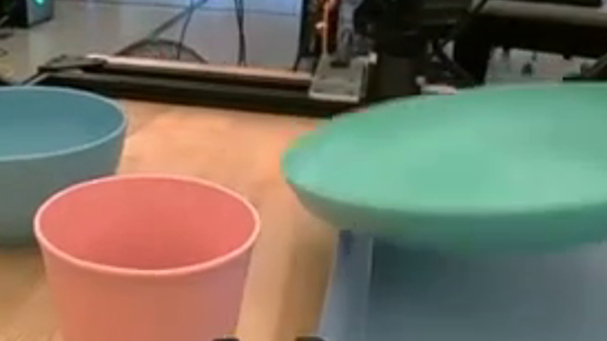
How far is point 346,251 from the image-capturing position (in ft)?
1.427

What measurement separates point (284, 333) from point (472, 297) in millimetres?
124

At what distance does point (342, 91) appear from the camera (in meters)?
0.747

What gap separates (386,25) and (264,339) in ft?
1.353

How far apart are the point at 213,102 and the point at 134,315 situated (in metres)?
0.534

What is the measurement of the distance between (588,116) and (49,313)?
359 mm

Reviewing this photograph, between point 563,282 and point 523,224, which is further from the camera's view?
point 563,282

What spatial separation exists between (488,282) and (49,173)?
10.82 inches

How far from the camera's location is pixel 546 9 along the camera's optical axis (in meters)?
1.022

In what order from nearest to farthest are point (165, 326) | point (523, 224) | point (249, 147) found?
point (165, 326), point (523, 224), point (249, 147)

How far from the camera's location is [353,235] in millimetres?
452

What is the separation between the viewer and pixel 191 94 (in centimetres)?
75.2

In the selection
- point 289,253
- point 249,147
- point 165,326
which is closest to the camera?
point 165,326

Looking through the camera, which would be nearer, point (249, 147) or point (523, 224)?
point (523, 224)

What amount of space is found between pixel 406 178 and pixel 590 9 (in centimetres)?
66.7

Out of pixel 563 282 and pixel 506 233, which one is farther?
pixel 563 282

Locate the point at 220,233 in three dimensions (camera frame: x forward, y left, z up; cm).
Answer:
(28.2, 3.3, -2.5)

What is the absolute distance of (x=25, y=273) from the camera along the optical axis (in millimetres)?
406

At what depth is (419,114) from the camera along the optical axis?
50.5 cm

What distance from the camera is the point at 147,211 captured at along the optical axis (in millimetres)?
291

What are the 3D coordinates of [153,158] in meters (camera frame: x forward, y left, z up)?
(0.598, 0.127, 0.010)

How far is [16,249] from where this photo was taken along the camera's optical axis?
0.430m

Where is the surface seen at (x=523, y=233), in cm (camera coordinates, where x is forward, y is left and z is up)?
(33.4, -9.6, -2.9)
